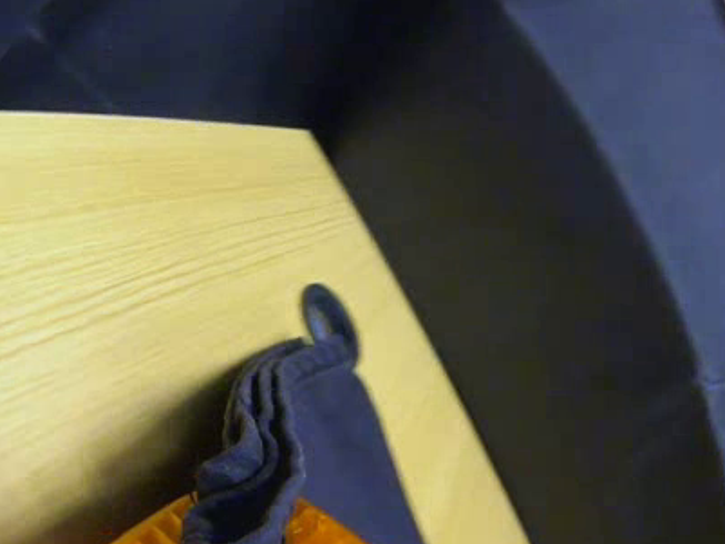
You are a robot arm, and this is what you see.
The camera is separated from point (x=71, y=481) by 0.128 metres.
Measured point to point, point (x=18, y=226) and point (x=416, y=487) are 0.250 metres apart.
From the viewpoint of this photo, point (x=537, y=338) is 0.394 metres away.
